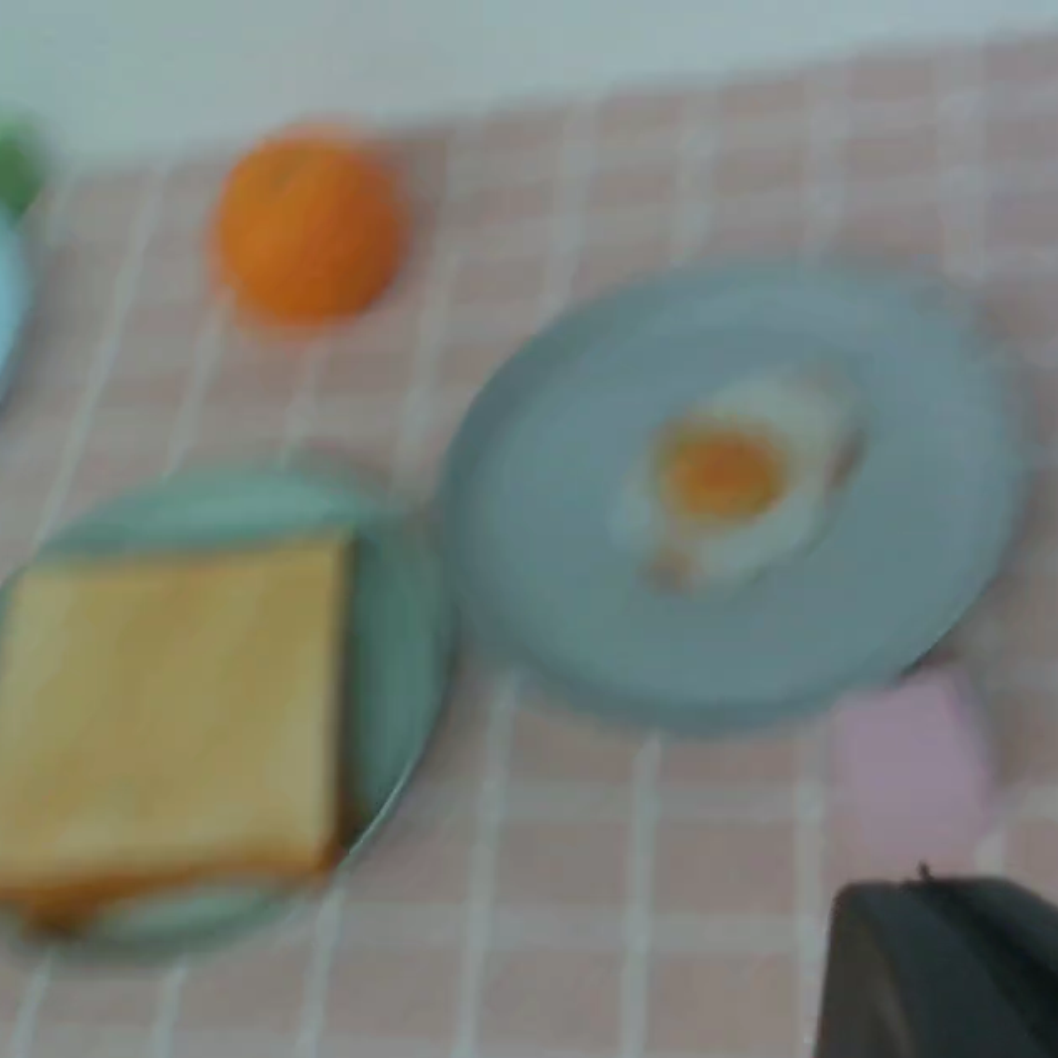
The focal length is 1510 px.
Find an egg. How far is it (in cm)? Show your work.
Pixel: (737, 473)
Opposite edges: (629, 550), (856, 412)
Apparent size = √((856 - 629)² + (550 - 412)²) = 266 px
Physical size ≈ 8.9 cm
Distance from the camera = focal length · physical size / apparent size = 1510 · 8.9 / 266 = 50.5 cm
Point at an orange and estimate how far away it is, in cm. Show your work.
Pixel: (306, 214)
Opposite edges: (309, 131), (309, 325)
Apparent size = 325 - 131 = 194 px
Physical size ≈ 7.2 cm
Distance from the camera = focal length · physical size / apparent size = 1510 · 7.2 / 194 = 56.0 cm
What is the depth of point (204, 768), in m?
0.467
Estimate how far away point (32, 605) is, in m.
0.511
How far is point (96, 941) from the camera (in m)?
0.490
